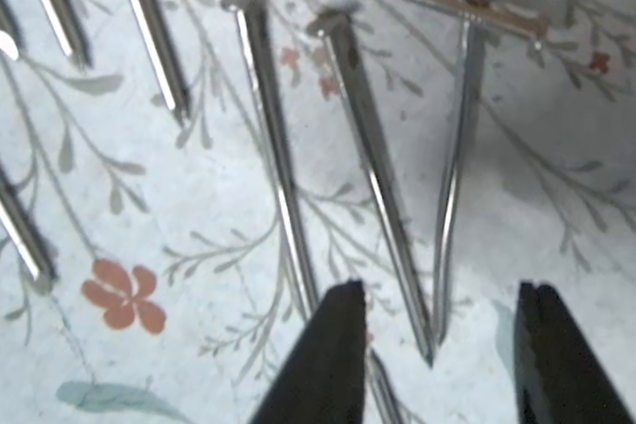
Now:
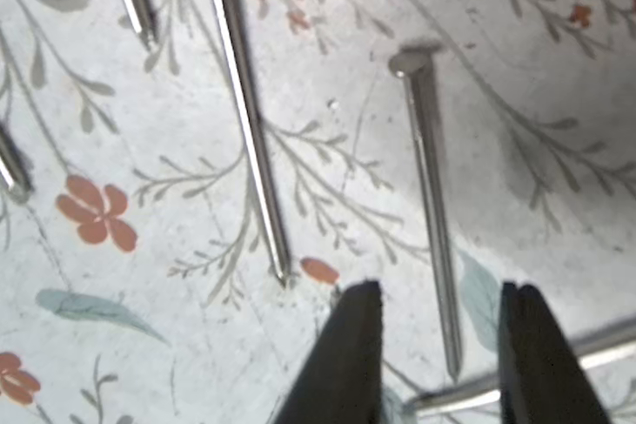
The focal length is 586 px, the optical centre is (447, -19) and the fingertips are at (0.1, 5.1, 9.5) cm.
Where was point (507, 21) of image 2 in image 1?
[531, 73]
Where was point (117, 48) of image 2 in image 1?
[148, 126]
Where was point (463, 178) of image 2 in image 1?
[495, 227]
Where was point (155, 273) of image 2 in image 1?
[184, 354]
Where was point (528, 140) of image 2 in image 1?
[556, 185]
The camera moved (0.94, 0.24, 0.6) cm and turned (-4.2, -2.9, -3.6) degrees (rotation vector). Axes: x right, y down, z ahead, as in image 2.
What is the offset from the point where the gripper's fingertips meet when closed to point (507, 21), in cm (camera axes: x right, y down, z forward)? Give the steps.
In image 1: (531, 73)
Lens distortion: small
Corrected for the turn = (531, 73) rotated by (4.2, 2.9, 3.6) degrees = (556, 36)
Disparity in x = 556 − 507 = 49 px
Pixels from centre = 556 − 447 = 109 px
Depth = (focal length × move right − pixels from centre × move ahead) ÷ disparity = (586 × 0.94 − 109 × 0.6) ÷ 49 = (550.84 − 65.4) ÷ 49 = 485.44 ÷ 49 = 9.9 cm
Right of the camera = (x − centre x) × depth ÷ focal length = (507 − 447) × 9.9 ÷ 586 = 1.0 cm
Down from the camera = (y − centre y) × depth ÷ focal length = (21 − (-19)) × 9.9 ÷ 586 = 0.7 cm
Offset = (right, down, depth) − fingertips = (1.0, 0.7, 9.9) − (0.1, 5.1, 9.5) = (0.9, -4.4, 0.4) cm
Is that point where the fingertips would close? no
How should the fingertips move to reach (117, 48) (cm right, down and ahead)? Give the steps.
In image 1: (148, 126)
Lens distortion: small
Corrected for the turn = (148, 126) rotated by (4.2, 2.9, 3.6) degrees = (181, 61)
Disparity in x = 181 − 117 = 64 px
Pixels from centre = 181 − 447 = -266 px
Depth = (focal length × move right − pixels from centre × move ahead) ÷ disparity = (586 × 0.94 − (-266) × 0.6) ÷ 64 = (550.84 − (-159.6)) ÷ 64 = 710.44 ÷ 64 = 11.1 cm
Right of the camera = (x − centre x) × depth ÷ focal length = (117 − 447) × 11.1 ÷ 586 = -6.3 cm
Down from the camera = (y − centre y) × depth ÷ focal length = (48 − (-19)) × 11.1 ÷ 586 = 1.3 cm
Offset = (right, down, depth) − fingertips = (-6.3, 1.3, 11.1) − (0.1, 5.1, 9.5) = (-6.4, -3.8, 1.6) cm
Is that point where the fingertips would close? no
